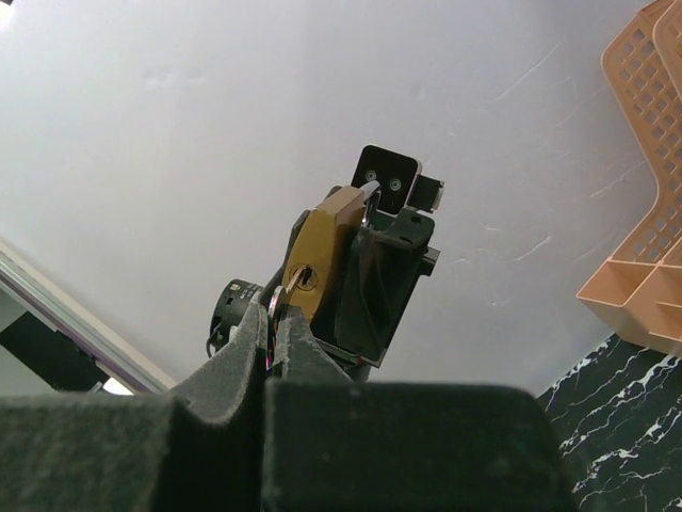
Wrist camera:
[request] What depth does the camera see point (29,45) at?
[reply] Maybe 0.64 meters.
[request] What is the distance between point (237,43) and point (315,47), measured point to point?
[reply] My estimate is 0.11 meters.
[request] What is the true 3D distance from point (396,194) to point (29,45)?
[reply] roughly 0.64 meters
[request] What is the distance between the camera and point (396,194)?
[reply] I'd say 0.33 meters.
